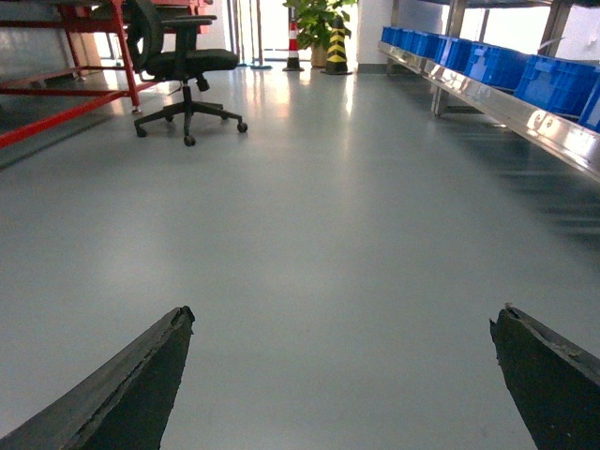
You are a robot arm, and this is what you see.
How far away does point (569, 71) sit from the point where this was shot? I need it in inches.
I'd estimate 46.8 inches.
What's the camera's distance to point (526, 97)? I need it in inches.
It's roughly 55.4 inches from the lens.
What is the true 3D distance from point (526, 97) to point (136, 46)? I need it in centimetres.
About 191.7 centimetres.
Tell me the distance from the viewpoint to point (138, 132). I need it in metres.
Estimated at 2.205 metres.
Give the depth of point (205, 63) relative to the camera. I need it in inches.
79.5 inches, roughly.
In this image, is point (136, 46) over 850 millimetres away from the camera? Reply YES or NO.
YES
